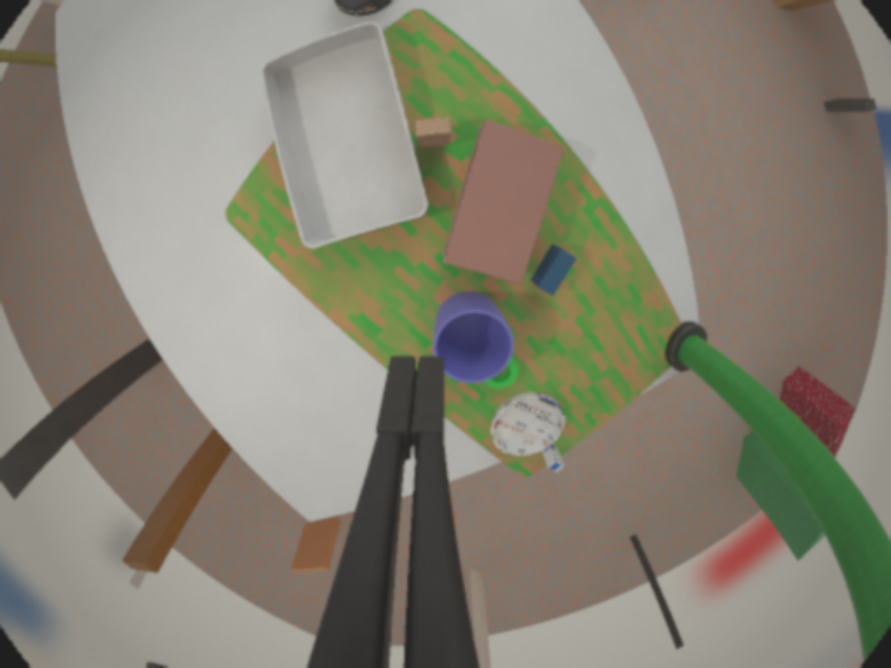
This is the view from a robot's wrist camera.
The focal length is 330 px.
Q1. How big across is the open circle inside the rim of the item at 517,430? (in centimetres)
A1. 11.7

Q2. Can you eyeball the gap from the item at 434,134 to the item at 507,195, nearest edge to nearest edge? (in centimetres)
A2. 3.0

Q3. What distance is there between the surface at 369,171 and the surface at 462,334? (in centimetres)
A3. 24.9

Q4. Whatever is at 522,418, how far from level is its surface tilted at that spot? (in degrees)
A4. 0

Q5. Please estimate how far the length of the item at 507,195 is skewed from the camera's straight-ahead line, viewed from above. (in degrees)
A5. 18

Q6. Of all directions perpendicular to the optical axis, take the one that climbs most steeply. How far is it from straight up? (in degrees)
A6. 67

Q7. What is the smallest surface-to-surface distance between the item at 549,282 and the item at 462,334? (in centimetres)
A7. 5.7

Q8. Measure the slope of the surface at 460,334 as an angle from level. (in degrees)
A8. 0

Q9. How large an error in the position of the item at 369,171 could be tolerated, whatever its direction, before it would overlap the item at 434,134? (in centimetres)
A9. 0.7

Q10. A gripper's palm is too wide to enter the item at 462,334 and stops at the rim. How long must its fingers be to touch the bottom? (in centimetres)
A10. 8.0

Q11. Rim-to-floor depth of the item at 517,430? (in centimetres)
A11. 1.7

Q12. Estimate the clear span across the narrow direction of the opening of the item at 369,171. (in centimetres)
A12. 15.0

